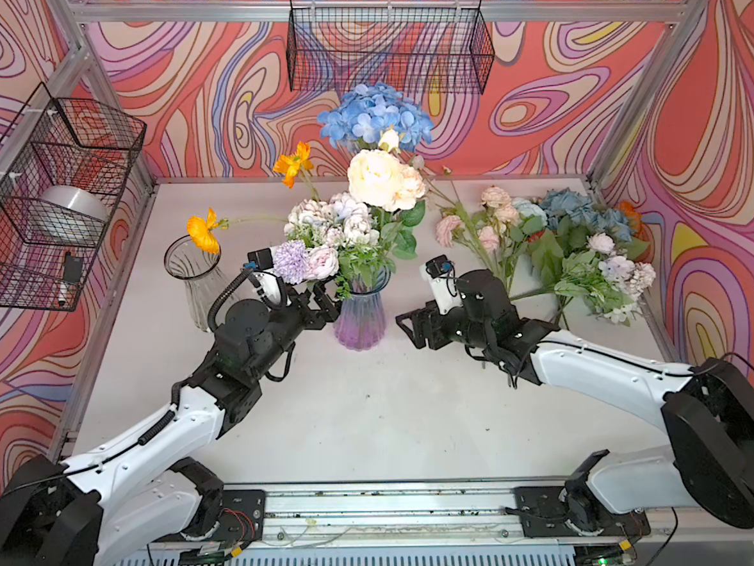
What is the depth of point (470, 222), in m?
1.121
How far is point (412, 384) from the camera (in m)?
0.890
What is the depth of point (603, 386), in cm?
54.1
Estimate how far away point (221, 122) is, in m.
1.147
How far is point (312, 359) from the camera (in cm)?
92.4
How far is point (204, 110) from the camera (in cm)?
112.2
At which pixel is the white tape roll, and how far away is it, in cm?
(73, 198), 75.6 cm
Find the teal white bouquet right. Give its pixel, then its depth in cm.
(584, 250), 98.0 cm
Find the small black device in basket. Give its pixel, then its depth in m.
(74, 264), 0.746 m
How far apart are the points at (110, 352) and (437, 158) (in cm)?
88.6
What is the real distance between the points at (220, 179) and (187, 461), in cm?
76.1
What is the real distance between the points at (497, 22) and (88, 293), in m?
1.036
